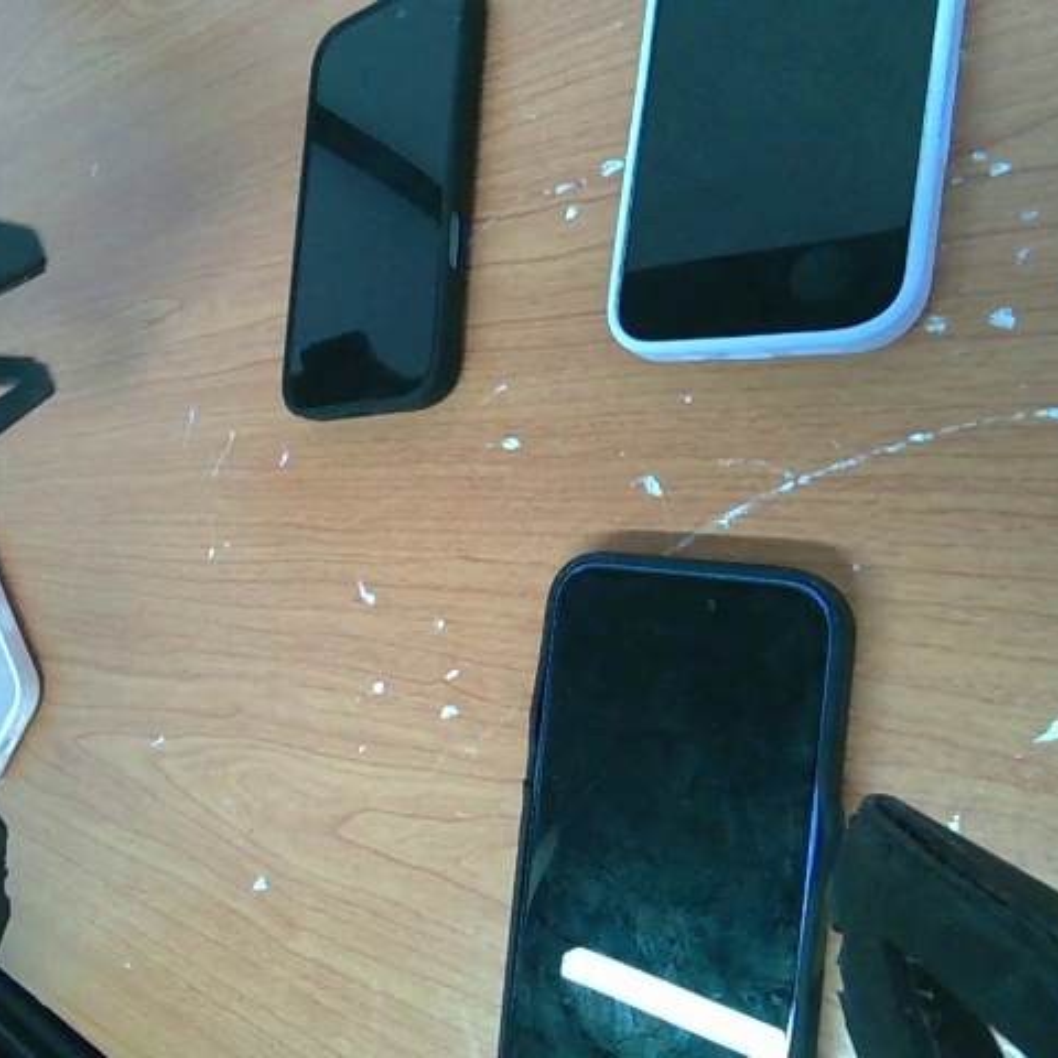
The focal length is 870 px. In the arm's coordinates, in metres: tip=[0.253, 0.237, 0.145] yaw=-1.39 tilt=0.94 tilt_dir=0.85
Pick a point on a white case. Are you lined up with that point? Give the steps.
White case: at (787, 166)
Going straight down, the gripper lands at: (793, 758)
Offset right in the picture: about 0.013 m
Offset up in the picture: about 0.137 m
Picture right, in the arm's axes = (cos(yaw), sin(yaw)) = (cos(-1.39), sin(-1.39)) = (0.180, -0.984)
Picture up, in the arm's axes = (-sin(yaw), cos(yaw)) = (0.984, 0.180)
Move = offset right * picture right + offset up * picture up = 0.013 * (0.180, -0.984) + 0.137 * (0.984, 0.180) = (0.137, 0.012) m
Goal = tip + move = (0.253, 0.237) + (0.137, 0.012) = (0.390, 0.249) m
Length of the move = sqrt(0.137^2 + 0.012^2) = 0.138 m
Lined up (within 0.02 m)? 0.138 >= 0.02, so no
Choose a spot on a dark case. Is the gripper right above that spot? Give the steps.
Dark case: at (688, 816)
Going straight down, the gripper lands at: (793, 758)
Offset right in the picture: about -0.025 m
Offset up in the picture: about -0.014 m
Picture right, in the arm's axes = (cos(yaw), sin(yaw)) = (cos(-1.39), sin(-1.39)) = (0.180, -0.984)
Picture up, in the arm's axes = (-sin(yaw), cos(yaw)) = (0.984, 0.180)
Move = offset right * picture right + offset up * picture up = -0.025 * (0.180, -0.984) + (-0.014) * (0.984, 0.180) = (-0.018, 0.022) m
Goal = tip + move = (0.253, 0.237) + (-0.018, 0.022) = (0.235, 0.259) m
Length of the move = sqrt((-0.018)^2 + 0.022^2) = 0.028 m
Lined up (within 0.02 m)? 0.028 >= 0.02, so no
